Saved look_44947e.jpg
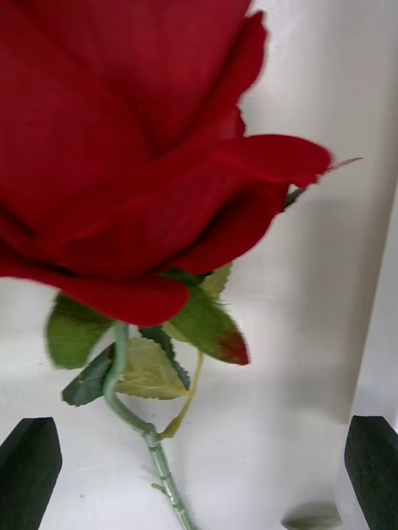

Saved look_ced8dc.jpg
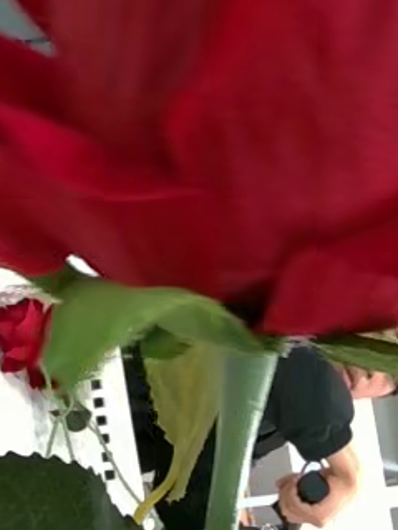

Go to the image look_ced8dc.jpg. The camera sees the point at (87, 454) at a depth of 0.877 meters.
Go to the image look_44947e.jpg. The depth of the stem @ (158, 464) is 0.158 meters.
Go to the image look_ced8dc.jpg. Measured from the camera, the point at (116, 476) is 0.870 meters away.
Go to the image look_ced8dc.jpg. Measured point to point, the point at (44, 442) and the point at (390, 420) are 4.355 meters apart.
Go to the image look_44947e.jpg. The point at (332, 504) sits 0.191 meters from the camera.
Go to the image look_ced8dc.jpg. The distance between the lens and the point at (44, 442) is 0.828 meters.
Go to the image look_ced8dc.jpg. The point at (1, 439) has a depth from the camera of 0.722 meters.
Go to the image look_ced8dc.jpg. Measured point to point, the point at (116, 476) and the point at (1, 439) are 0.207 meters apart.
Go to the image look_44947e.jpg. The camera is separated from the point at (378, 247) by 0.125 meters.
